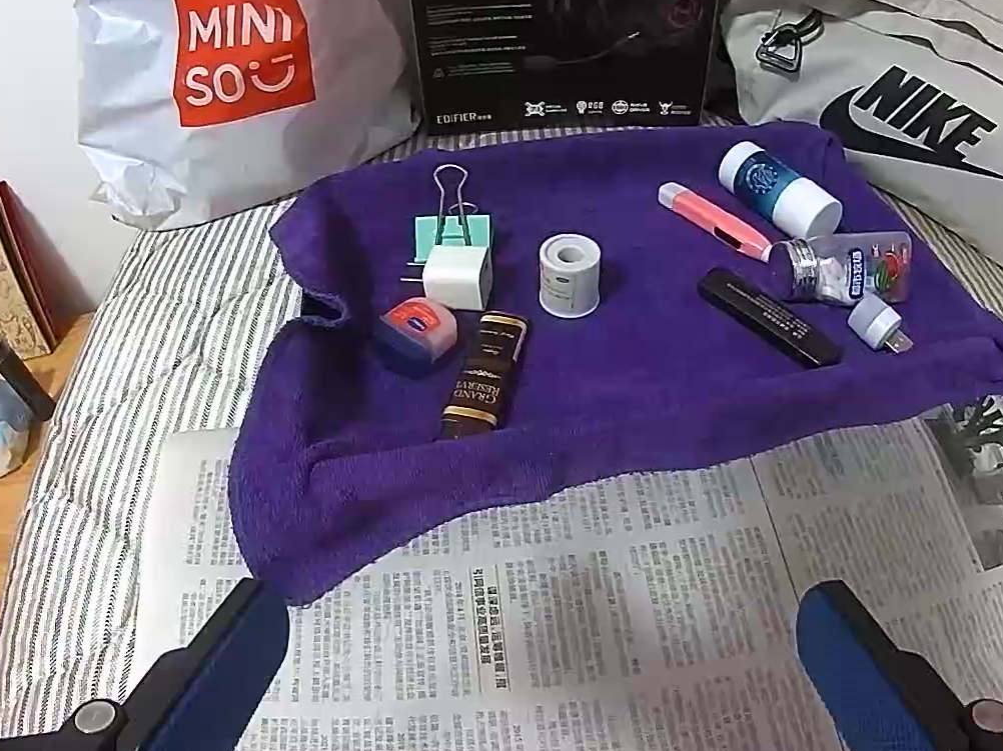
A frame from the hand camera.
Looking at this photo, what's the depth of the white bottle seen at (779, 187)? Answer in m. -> Around 0.320 meters.
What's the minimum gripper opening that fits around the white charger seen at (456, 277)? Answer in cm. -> Around 3.3 centimeters.
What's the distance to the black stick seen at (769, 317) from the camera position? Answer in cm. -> Around 28.2 centimeters.
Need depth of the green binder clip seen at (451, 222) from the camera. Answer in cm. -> Around 31.5 centimeters.
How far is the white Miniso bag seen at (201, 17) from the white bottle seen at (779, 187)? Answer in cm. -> Around 34.4 centimeters.
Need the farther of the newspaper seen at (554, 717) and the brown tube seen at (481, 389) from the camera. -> The brown tube.
